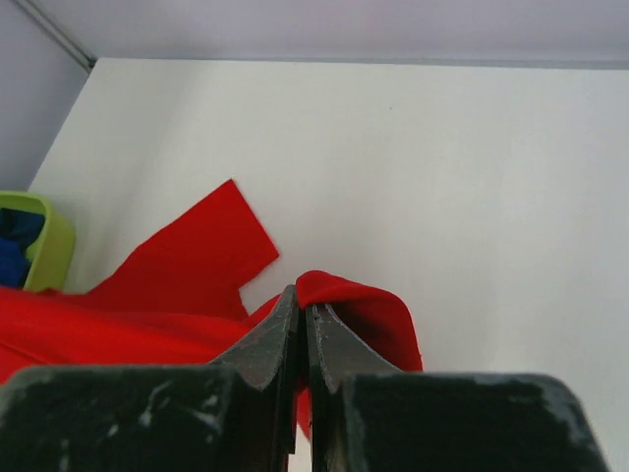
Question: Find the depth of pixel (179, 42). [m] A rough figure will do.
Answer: 0.77

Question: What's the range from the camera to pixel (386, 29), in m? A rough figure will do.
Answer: 0.61

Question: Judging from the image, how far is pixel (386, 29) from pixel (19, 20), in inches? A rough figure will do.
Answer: 29

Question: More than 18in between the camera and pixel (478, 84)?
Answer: yes

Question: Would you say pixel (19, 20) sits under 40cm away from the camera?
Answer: no

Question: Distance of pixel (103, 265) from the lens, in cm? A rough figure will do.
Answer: 65

